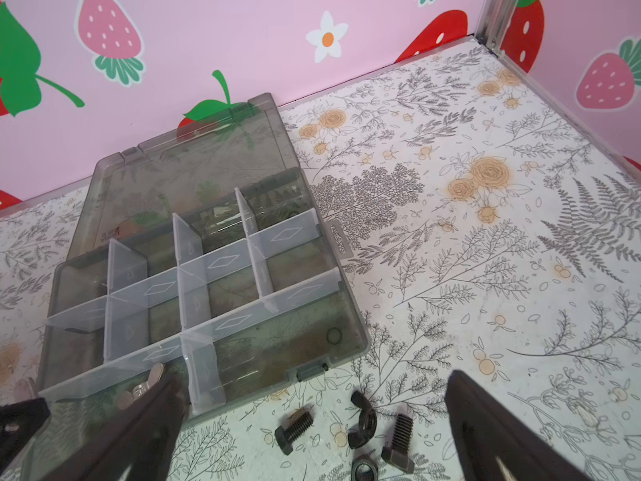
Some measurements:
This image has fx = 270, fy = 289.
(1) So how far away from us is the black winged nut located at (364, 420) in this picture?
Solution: 22.3 cm.
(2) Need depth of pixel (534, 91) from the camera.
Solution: 36.5 cm.
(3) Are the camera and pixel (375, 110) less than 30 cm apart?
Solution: No.
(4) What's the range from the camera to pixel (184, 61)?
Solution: 36.9 cm.
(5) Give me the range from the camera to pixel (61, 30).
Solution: 30.8 cm.
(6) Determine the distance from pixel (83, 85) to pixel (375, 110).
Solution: 40.5 cm.
